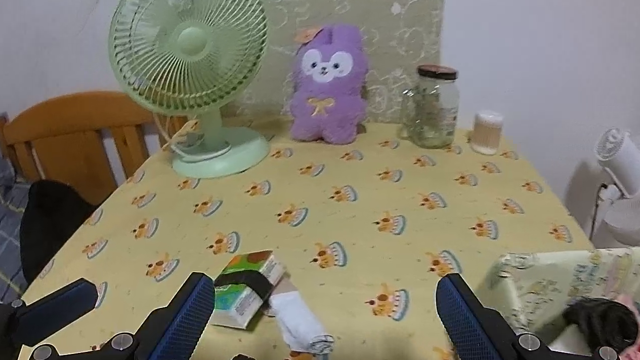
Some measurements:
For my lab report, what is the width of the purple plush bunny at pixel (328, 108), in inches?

Close to 5 in.

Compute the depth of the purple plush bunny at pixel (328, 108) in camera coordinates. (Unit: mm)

Somewhere near 528 mm.

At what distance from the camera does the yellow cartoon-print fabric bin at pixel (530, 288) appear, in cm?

Looks like 17 cm.

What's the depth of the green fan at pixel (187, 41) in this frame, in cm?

Around 32 cm.

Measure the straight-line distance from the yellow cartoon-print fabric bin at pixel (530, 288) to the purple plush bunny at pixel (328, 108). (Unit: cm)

That's roughly 43 cm.

